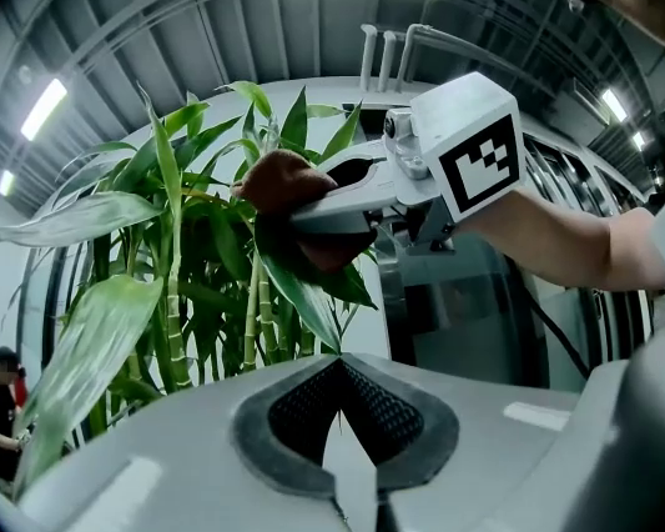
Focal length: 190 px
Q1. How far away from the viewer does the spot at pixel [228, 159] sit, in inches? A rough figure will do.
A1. approx. 35 in

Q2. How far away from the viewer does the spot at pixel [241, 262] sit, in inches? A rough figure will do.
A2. approx. 9 in

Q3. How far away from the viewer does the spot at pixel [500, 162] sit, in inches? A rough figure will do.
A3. approx. 3 in

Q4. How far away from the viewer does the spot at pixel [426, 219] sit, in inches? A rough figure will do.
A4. approx. 5 in

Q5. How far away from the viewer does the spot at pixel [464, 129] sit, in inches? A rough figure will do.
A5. approx. 3 in

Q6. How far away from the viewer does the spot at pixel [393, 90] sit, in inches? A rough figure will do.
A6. approx. 45 in

